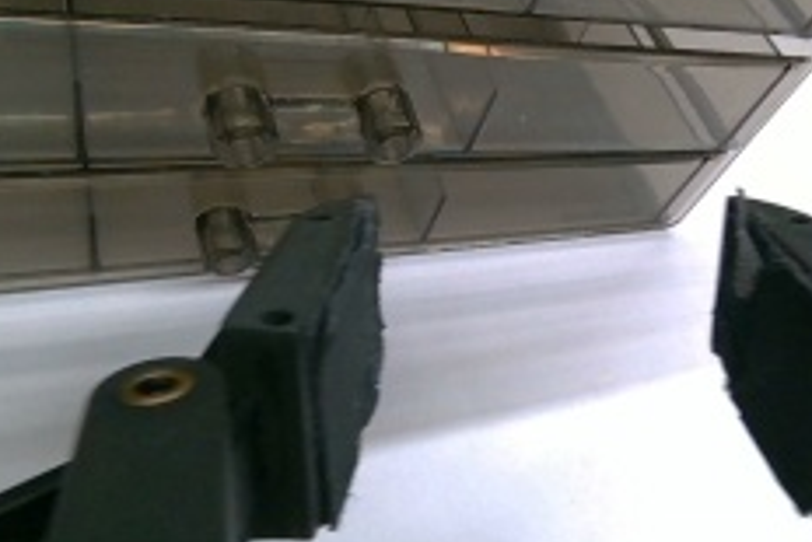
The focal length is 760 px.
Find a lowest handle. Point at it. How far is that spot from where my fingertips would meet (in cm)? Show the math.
Where the fingertips would meet: at (568, 265), depth: about 11.2 cm
Lowest handle: at (232, 243), depth: about 14.7 cm
Ahead = object depth - fingertip depth = 14.7 - 11.2 = 3.5 cm
Right of the fingertips: about -6.2 cm
Down from the fingertips: about -0.4 cm
Total distance = sqrt(ahead^2 + right^2 + down^2) = sqrt(3.5^2 + (-6.2)^2 + (-0.4)^2) = 7.1 cm
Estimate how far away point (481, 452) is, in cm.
16.1
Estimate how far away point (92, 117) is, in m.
0.120
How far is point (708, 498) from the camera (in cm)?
17.6
